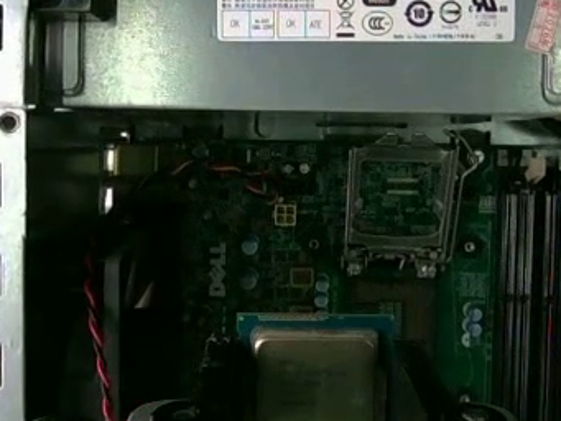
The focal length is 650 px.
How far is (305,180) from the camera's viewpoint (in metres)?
0.313

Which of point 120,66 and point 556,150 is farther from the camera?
point 556,150

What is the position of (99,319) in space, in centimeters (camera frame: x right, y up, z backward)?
(-4.8, -2.9, -17.6)

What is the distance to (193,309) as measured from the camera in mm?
323

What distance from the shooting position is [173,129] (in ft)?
1.047

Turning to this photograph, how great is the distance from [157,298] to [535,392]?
190 millimetres

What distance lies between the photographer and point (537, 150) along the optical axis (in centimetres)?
30.4

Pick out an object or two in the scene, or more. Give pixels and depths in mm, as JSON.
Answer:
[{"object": "cpu", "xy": [316, 388], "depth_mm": 162}, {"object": "socket", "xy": [402, 199], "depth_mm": 314}]

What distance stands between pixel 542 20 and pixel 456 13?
23 mm

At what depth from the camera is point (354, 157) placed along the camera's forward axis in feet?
0.939

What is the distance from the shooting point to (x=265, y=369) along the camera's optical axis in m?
0.162

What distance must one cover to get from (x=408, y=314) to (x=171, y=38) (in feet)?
0.655

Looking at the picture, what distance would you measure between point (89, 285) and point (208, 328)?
0.153 metres

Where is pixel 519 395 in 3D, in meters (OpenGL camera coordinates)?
(0.116, -0.089, -0.320)

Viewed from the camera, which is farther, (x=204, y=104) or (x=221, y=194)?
(x=221, y=194)

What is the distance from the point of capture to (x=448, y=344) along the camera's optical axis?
321 millimetres

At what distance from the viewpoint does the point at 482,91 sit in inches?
6.65
